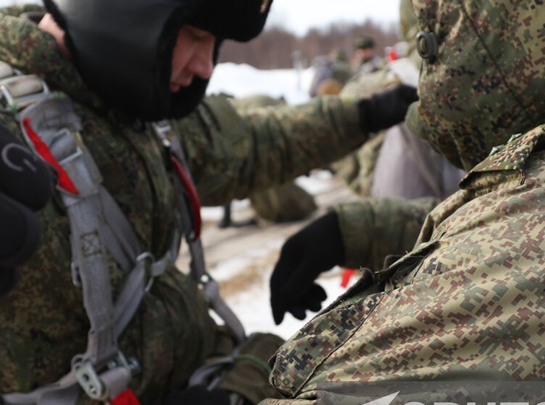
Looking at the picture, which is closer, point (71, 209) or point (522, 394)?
point (522, 394)

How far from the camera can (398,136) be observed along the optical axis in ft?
11.2

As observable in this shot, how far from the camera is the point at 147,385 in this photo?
1815mm

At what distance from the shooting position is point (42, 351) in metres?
1.70

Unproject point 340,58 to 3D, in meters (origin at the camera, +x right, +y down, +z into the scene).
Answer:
(1.60, -3.39, 15.47)

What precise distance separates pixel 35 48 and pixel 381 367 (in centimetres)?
131

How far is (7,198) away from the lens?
3.63ft

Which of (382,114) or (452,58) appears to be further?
(382,114)

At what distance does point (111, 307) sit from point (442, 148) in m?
0.88

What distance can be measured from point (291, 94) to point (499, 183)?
19.0 meters

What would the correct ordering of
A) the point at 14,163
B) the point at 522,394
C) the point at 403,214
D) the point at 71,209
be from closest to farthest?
the point at 522,394 → the point at 14,163 → the point at 71,209 → the point at 403,214

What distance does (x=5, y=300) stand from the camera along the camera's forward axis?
64.3 inches

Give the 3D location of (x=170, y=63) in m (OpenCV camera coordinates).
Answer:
(-0.28, -0.39, 1.88)

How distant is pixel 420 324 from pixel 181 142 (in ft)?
5.17

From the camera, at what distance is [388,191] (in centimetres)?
347

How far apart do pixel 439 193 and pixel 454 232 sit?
241cm

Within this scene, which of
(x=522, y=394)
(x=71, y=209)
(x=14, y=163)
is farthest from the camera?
(x=71, y=209)

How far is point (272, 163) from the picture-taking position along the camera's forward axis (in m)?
2.52

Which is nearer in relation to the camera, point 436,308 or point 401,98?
point 436,308

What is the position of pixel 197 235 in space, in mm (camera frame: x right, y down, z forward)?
(-232, 103, 2112)

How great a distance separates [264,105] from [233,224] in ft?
6.50

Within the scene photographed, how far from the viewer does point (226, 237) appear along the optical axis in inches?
279

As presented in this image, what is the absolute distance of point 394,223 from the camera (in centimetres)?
218
